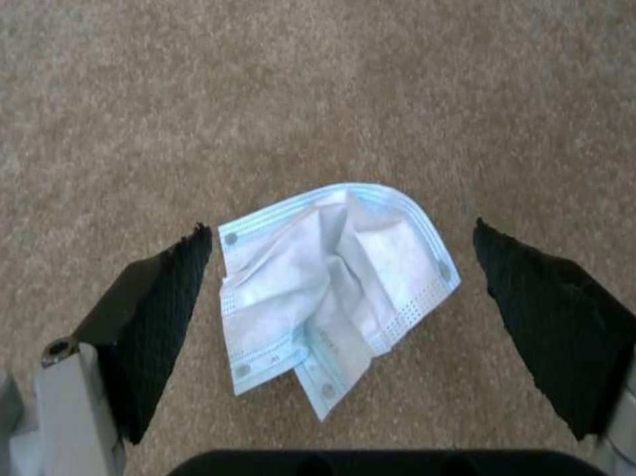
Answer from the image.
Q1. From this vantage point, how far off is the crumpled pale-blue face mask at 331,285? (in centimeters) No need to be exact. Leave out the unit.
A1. 18

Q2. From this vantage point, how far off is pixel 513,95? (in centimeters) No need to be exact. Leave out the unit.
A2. 24

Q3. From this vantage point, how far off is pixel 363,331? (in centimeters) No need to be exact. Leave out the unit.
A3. 16

